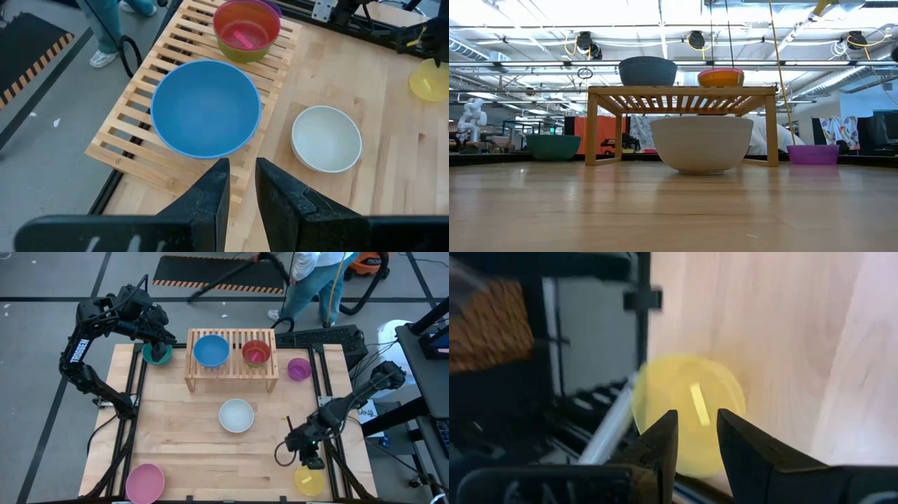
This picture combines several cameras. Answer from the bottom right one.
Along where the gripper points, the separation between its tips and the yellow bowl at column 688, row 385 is 13.5 centimeters.
